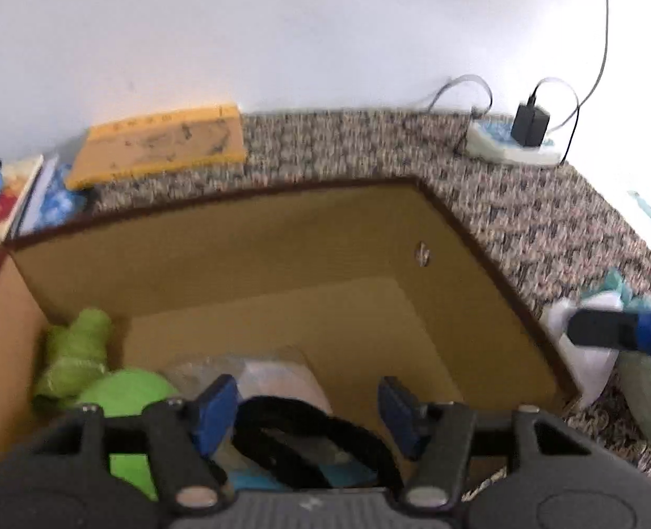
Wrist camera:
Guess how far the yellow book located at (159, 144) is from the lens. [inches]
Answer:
The camera is 19.9 in from the yellow book located at (159, 144).
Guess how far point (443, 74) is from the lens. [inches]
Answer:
The camera is 25.6 in from point (443, 74).
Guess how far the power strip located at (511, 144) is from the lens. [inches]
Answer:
The camera is 21.5 in from the power strip located at (511, 144).
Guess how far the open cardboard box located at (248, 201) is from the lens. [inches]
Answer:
The camera is 10.4 in from the open cardboard box located at (248, 201).
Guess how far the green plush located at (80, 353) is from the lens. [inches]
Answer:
The camera is 8.9 in from the green plush located at (80, 353).
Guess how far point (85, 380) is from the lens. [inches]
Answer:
The camera is 8.8 in from point (85, 380).
